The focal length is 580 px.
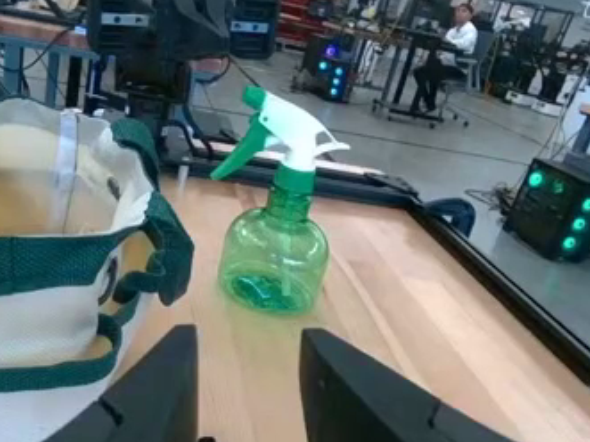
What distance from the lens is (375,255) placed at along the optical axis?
0.633 meters

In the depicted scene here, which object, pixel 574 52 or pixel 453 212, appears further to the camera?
pixel 574 52

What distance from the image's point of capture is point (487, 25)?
4.658 meters

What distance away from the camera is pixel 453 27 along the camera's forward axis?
4627 millimetres

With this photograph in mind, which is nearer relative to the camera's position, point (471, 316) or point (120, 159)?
point (120, 159)

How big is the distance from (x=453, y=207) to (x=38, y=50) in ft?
4.939

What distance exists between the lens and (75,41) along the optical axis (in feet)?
5.783

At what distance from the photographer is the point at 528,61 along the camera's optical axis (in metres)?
4.622

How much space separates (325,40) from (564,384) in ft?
14.310

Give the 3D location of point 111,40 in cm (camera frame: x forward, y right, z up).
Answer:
(51.3, -16.7, 16.5)

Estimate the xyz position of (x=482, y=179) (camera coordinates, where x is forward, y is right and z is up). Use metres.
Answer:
(4.338, 1.284, 0.286)

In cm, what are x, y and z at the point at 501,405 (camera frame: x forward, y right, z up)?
(42.6, 14.3, -13.0)

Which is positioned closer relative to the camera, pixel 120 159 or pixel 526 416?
pixel 120 159

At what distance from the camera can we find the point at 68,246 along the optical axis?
162mm

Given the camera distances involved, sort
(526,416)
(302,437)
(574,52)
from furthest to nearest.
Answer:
1. (574,52)
2. (526,416)
3. (302,437)

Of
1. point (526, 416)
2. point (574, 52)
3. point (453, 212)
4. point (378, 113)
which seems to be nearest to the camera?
point (526, 416)

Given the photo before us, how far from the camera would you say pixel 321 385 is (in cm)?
9.3

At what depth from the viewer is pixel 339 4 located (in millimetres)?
4652

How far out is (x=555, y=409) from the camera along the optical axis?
1.447 ft

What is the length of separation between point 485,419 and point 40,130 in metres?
0.337

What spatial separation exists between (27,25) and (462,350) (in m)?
1.711

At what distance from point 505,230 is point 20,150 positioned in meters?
3.889

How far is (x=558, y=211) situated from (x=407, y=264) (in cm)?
322.4
